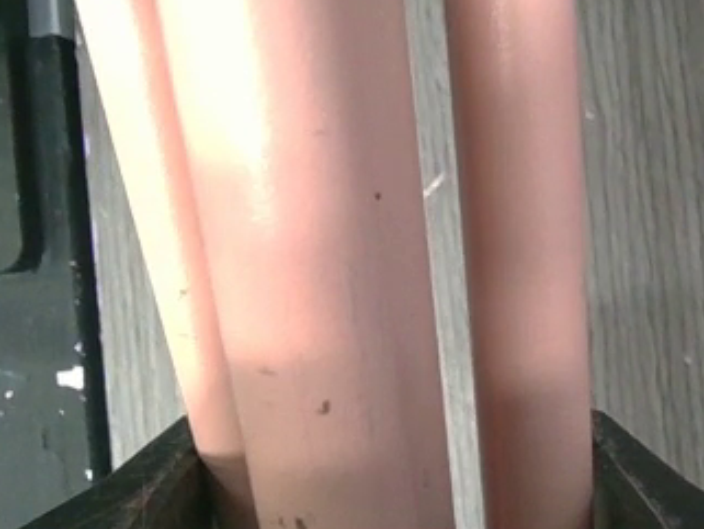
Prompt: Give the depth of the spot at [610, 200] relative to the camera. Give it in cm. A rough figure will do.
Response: 22cm

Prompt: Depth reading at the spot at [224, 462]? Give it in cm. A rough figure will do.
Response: 11cm

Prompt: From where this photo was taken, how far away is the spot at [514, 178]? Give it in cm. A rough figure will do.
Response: 10cm

